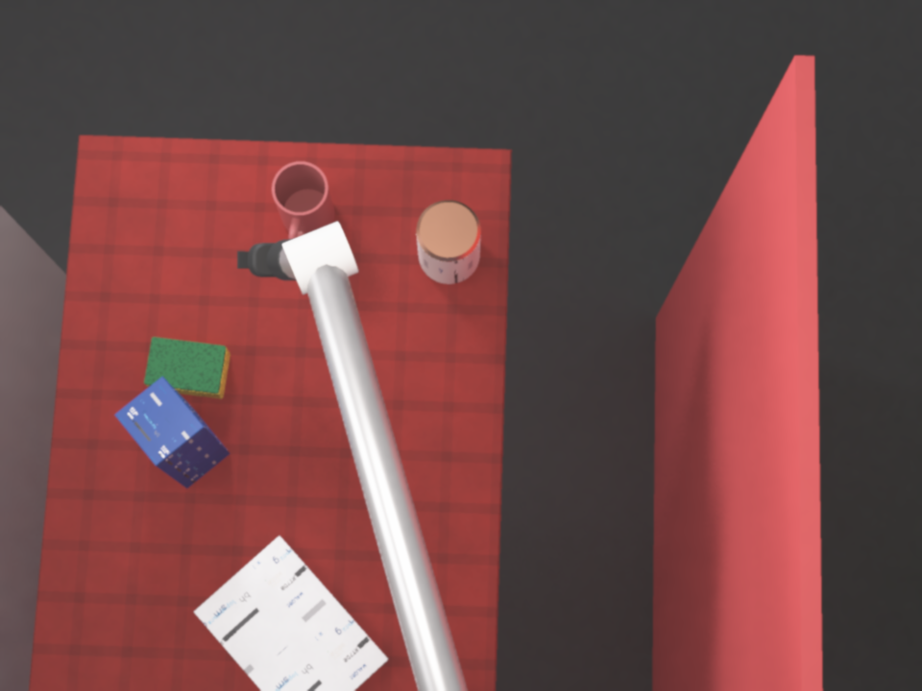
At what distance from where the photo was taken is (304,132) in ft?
9.554

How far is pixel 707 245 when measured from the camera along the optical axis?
2.240 meters

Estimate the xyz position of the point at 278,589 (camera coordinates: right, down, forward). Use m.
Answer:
(-0.210, 0.281, 1.817)

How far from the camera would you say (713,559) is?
2090mm

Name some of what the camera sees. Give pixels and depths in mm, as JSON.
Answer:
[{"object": "can", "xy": [448, 241], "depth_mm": 1808}, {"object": "sponge", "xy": [188, 367], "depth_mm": 1850}]

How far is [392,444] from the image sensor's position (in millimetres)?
1515

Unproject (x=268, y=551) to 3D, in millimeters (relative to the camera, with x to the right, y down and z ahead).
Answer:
(-222, 238, 1826)

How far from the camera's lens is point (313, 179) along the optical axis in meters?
1.891

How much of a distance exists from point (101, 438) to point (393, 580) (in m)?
0.553

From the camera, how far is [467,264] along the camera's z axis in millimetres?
1844

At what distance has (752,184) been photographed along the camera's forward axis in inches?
74.38

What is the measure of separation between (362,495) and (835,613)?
1192mm

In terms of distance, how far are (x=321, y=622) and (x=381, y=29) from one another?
1.463 meters

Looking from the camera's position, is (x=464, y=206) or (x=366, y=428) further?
(x=464, y=206)

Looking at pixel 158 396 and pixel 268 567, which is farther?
pixel 268 567

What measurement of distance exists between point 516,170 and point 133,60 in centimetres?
74.3

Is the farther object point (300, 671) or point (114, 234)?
point (114, 234)

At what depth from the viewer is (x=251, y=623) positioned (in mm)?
1809
